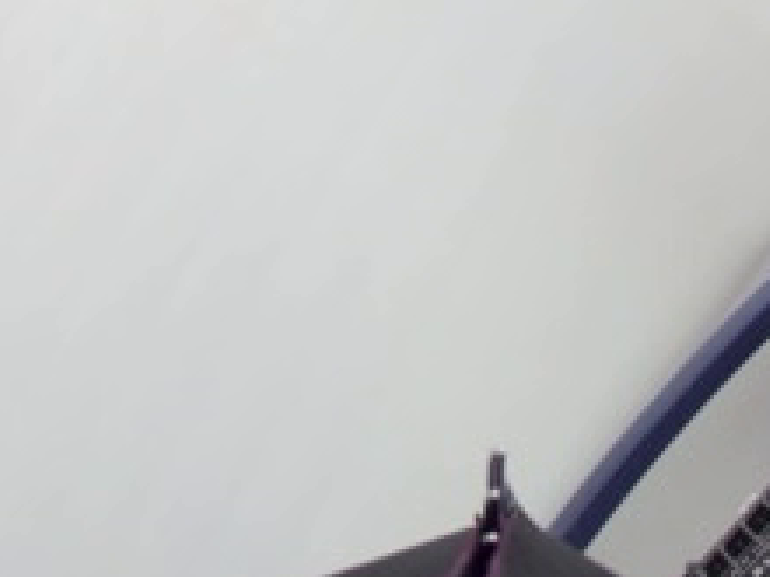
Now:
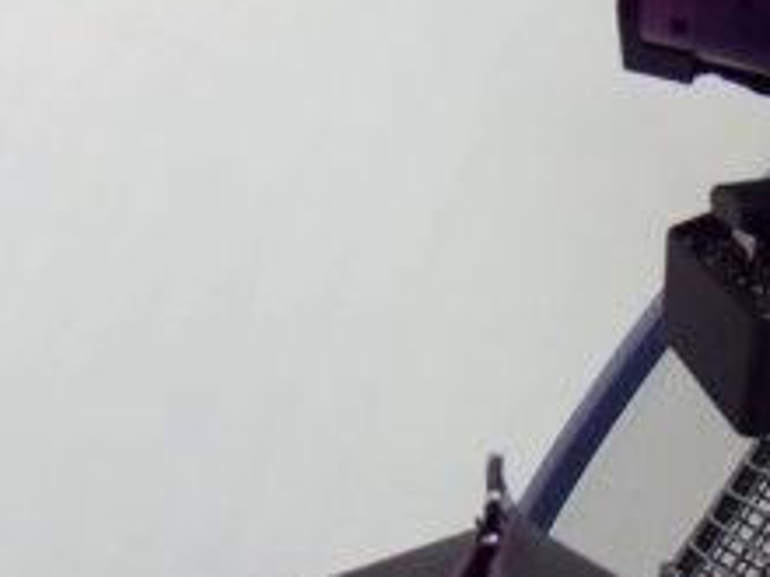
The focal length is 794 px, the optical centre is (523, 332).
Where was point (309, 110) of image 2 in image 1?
[345, 83]
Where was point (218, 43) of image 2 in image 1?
[262, 6]
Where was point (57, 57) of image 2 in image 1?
[99, 0]
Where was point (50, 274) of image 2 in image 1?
[67, 216]
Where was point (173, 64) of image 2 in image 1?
[214, 22]
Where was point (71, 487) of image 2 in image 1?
[64, 431]
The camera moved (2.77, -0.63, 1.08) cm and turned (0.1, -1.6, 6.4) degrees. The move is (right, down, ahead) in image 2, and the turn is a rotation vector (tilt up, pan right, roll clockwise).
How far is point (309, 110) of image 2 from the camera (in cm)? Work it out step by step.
In image 1: (345, 83)
Lens distortion: too large to triangulate
Estimated depth ≈ 74.7 cm
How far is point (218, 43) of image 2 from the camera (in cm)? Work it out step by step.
In image 1: (262, 6)
Lens distortion: too large to triangulate
Estimated depth ≈ 72.3 cm
